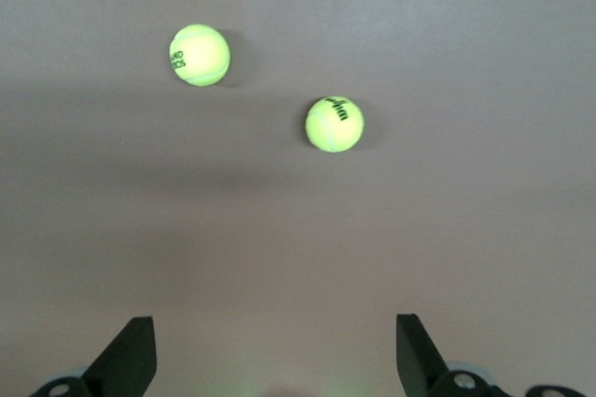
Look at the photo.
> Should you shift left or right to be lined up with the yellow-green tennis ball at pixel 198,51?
Left for the yellow-green tennis ball at pixel 198,51.
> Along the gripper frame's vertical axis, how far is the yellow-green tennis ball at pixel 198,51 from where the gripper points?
It's 15.8 cm up.
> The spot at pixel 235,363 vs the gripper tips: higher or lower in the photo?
The spot at pixel 235,363 is lower in the photo.
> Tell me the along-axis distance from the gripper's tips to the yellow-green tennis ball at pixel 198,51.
30.7 cm or so.
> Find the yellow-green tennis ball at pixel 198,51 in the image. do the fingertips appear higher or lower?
The fingertips are lower in the image.
